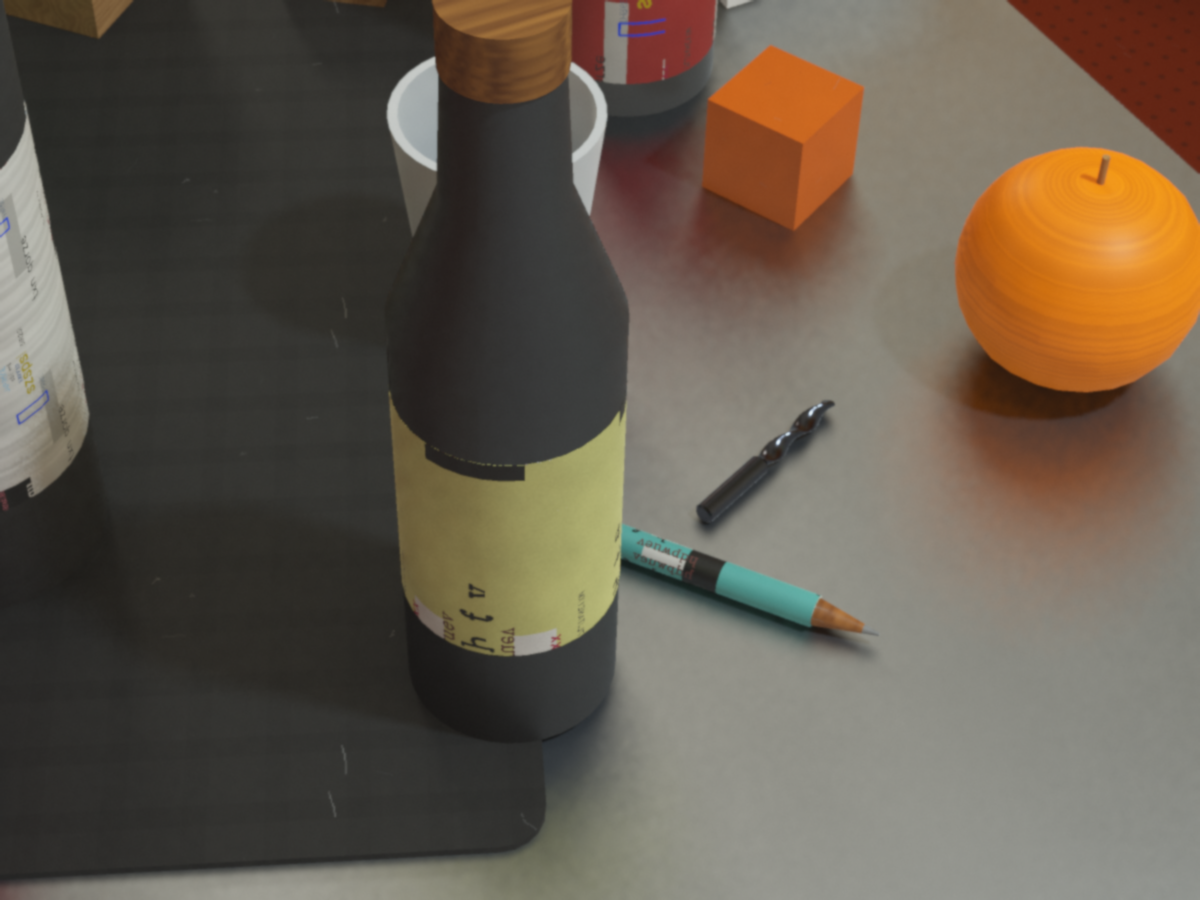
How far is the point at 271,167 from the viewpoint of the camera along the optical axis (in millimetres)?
801

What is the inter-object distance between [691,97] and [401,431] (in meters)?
0.313

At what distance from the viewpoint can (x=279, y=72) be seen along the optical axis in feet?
2.749

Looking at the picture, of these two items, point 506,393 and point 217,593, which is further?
point 217,593

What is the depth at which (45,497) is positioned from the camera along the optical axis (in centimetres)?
64.4

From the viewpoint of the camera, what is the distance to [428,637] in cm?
61.4

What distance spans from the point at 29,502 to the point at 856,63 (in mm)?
372

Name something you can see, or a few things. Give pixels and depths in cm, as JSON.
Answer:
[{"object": "bottle", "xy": [508, 393], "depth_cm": 53.1}]

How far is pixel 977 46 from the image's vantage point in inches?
33.92

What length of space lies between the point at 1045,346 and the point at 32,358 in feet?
0.996

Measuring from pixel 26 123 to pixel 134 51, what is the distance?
0.273 meters

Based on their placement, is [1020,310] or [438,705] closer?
[438,705]

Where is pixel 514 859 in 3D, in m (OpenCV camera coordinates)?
(-0.023, 0.111, 0.610)

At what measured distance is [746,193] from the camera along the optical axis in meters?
0.790

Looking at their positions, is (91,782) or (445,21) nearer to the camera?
(445,21)

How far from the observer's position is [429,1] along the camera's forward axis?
87.0 cm

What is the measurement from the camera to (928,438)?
0.720 meters

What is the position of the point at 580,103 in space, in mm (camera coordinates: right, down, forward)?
(-6, -108, 704)
